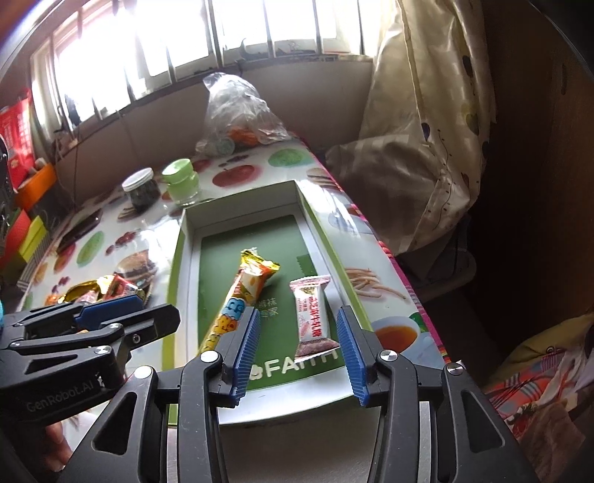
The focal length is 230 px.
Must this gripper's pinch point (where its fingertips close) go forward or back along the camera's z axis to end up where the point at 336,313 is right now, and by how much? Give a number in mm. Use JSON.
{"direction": "forward", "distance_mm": 53}

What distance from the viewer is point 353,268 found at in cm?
21.5

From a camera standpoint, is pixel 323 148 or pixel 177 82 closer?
pixel 177 82

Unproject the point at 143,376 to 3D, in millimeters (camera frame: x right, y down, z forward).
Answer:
(-56, 45, 61)

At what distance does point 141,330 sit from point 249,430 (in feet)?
0.325

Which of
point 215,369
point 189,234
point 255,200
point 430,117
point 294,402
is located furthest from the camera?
point 430,117

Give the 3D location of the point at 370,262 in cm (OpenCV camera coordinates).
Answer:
(7.3, 1.0, 21.7)

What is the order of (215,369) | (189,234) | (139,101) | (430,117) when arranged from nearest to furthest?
(215,369)
(189,234)
(430,117)
(139,101)

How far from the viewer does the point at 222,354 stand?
81 mm

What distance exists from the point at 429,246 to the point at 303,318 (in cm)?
50.0

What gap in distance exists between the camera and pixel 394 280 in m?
0.198

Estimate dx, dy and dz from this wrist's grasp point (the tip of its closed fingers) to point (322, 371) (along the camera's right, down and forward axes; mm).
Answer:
(18, 50, 21)

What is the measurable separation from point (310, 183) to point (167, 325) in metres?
0.281

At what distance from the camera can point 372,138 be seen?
1.753ft

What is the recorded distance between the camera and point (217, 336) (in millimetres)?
154

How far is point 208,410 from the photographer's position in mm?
52

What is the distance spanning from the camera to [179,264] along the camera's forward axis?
0.694 feet

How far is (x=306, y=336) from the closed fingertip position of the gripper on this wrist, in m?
0.035

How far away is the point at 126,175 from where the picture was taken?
539mm

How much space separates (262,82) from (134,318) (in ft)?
2.090

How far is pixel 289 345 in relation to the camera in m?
0.168

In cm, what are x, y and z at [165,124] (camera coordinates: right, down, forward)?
(-37.1, -36.4, 49.6)

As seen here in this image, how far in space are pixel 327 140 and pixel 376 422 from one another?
27.24 inches

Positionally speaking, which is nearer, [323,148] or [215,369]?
[215,369]

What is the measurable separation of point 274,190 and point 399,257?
40.7 centimetres

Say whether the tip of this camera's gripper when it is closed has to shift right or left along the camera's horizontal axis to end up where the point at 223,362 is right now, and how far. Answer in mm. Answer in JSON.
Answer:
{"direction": "left", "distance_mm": 29}

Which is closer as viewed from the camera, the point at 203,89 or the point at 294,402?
the point at 294,402
